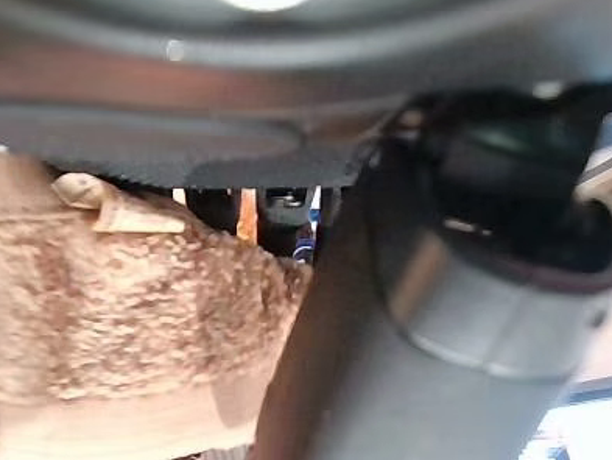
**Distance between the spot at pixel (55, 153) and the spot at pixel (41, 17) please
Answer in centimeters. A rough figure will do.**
about 2 centimeters

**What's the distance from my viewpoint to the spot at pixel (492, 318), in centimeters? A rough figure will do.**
about 6 centimeters

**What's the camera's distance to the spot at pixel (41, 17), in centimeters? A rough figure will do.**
about 5 centimeters

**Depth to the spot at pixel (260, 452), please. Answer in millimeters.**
about 80 millimeters

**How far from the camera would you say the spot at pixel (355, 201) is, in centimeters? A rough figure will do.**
about 7 centimeters

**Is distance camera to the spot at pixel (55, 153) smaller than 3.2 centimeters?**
no

